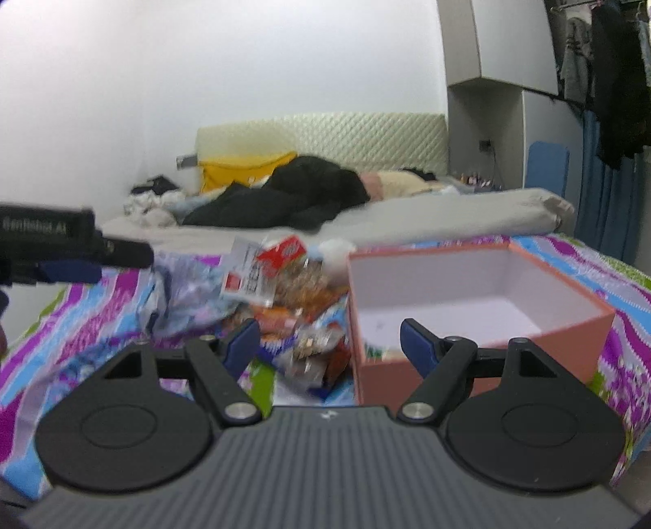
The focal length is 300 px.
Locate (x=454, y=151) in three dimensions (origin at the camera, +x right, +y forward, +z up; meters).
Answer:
(0.924, 2.052, 0.769)

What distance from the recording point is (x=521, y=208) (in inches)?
35.57

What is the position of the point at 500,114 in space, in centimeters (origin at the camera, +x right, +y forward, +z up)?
(124.8, 181.0, 103.2)

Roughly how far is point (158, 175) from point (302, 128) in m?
1.161

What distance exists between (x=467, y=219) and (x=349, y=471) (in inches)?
36.08

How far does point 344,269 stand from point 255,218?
0.431 metres

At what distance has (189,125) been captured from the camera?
1920 mm

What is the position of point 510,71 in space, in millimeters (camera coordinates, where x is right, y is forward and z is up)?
(1165, 1448, 1189)

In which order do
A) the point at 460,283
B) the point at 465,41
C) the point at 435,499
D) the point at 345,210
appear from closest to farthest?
the point at 435,499 → the point at 460,283 → the point at 345,210 → the point at 465,41

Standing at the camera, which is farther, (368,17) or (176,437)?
(368,17)

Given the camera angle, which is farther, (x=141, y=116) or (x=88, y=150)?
(x=141, y=116)

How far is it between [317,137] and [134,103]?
139.6 cm

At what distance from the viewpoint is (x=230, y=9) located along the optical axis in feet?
5.430

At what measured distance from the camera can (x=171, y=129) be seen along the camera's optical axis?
191.1 cm

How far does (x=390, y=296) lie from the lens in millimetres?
547

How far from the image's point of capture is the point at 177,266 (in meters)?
0.509

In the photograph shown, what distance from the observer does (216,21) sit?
5.494 ft

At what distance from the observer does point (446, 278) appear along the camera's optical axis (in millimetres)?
536

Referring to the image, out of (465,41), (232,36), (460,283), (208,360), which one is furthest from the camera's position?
(232,36)

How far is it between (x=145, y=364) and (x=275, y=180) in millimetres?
1071

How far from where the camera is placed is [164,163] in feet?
6.515

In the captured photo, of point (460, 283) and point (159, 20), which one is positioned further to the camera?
point (159, 20)

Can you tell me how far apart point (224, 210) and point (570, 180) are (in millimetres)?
2412
